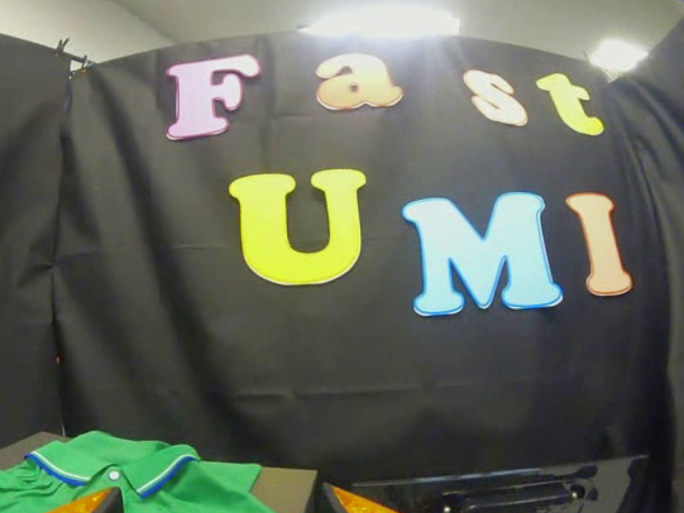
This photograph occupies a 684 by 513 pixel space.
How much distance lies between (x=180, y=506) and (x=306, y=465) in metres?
0.712

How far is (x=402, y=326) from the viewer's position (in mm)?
927

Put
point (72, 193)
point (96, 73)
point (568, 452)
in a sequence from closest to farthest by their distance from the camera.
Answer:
point (568, 452)
point (72, 193)
point (96, 73)

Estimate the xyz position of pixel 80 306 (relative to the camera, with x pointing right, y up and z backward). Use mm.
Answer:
(-638, -122, -865)

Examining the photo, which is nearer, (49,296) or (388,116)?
(49,296)

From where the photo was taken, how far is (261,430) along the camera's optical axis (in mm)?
879

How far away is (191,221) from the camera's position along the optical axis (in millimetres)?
980

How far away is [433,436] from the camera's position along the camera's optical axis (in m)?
0.853

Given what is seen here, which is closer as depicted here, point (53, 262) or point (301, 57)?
point (53, 262)

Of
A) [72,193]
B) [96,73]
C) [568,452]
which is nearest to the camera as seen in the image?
[568,452]

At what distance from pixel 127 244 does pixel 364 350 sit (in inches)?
25.68

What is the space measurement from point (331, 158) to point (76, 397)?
0.956 metres

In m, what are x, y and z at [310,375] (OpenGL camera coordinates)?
(-0.066, -0.311, -0.907)

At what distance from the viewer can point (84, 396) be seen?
81.7cm

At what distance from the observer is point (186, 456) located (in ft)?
0.884

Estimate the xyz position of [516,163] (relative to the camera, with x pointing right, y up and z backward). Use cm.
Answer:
(46.5, 29.1, -99.4)

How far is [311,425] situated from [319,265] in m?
0.427

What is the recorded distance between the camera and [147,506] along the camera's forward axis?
22.8cm

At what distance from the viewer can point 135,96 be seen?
1044 mm

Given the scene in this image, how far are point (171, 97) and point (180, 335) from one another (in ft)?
2.595

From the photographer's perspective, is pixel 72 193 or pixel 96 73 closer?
pixel 72 193

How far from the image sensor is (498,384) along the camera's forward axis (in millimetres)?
872

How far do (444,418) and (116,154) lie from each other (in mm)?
1142
